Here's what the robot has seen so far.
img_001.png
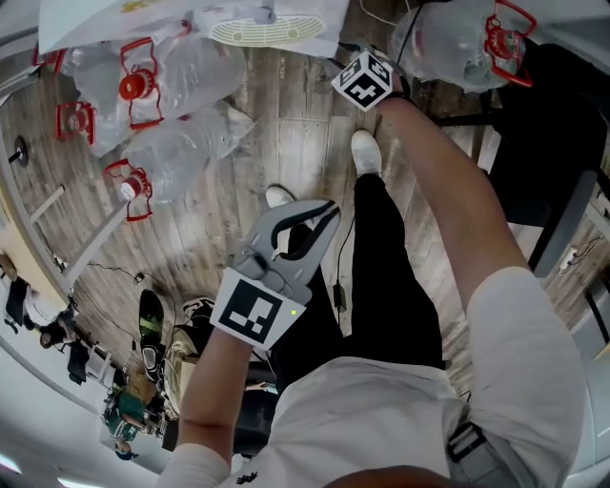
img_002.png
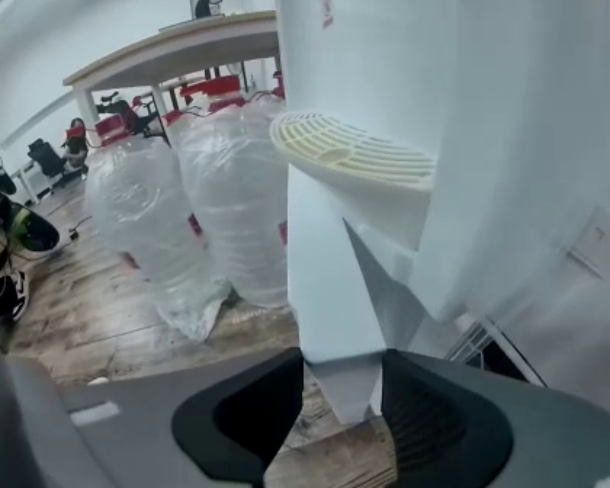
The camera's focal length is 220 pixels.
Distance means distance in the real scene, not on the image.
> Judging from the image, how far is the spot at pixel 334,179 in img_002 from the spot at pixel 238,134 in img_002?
around 285 millimeters
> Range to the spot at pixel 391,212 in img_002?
around 95 millimeters
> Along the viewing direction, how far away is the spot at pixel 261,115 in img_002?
around 327 millimeters
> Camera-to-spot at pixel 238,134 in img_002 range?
around 328 millimeters
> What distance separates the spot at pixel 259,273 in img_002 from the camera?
around 494 millimeters
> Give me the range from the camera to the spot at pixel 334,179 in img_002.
around 112 millimeters
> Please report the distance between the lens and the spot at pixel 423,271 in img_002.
around 84 millimeters
